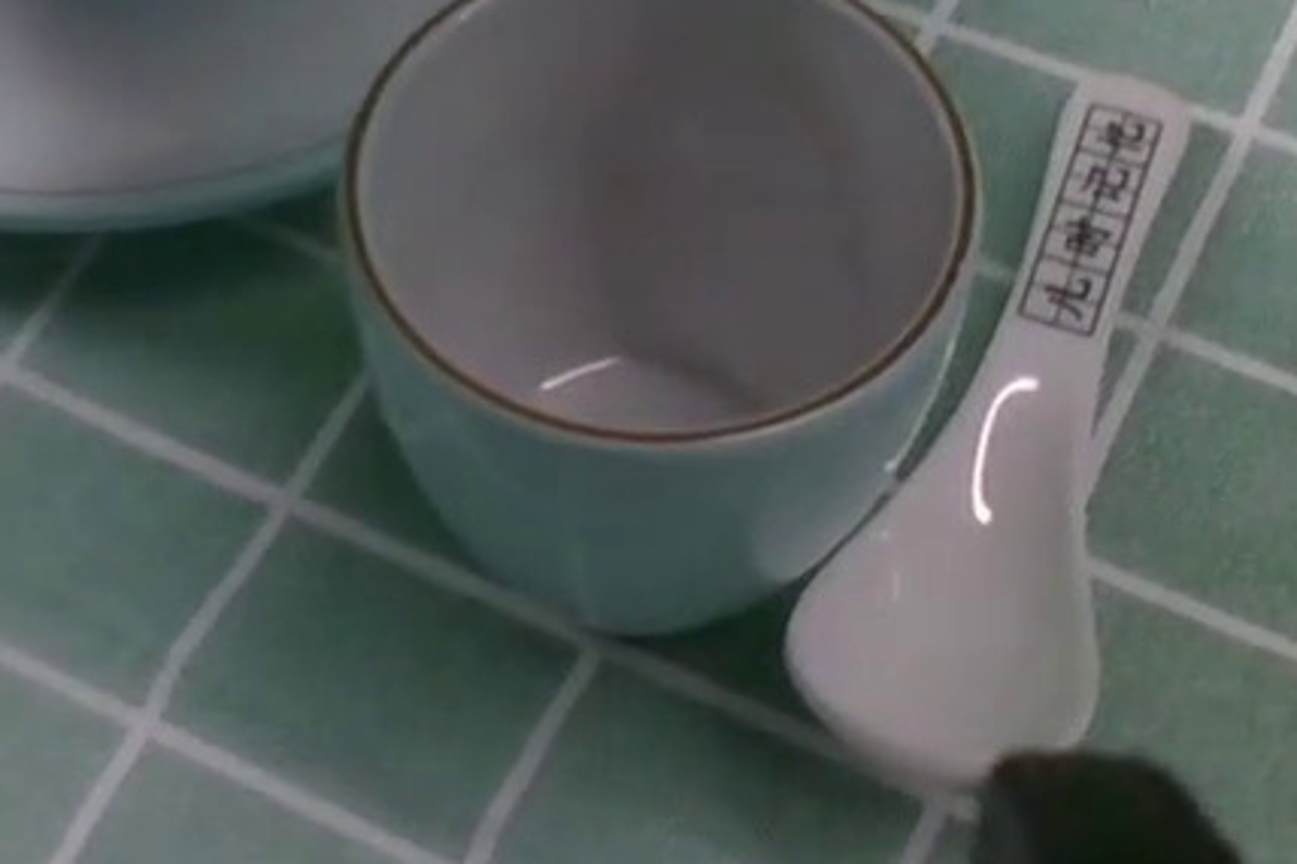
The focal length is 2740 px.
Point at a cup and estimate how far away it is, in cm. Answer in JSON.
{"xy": [659, 165], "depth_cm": 36.5}
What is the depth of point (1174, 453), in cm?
37.7
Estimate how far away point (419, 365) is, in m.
0.304
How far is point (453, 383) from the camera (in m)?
0.303
